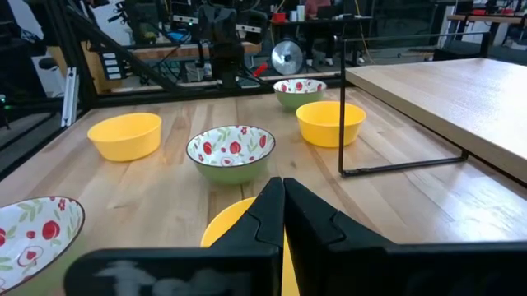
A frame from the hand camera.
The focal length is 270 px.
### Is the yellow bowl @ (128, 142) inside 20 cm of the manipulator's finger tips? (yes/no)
No.

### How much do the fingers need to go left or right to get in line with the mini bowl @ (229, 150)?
Left by 6.2 cm.

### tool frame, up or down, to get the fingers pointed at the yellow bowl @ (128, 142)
Down.

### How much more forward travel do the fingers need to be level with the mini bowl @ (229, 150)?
29.3 cm.

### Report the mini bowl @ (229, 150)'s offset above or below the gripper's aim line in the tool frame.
Down by 9.5 cm.

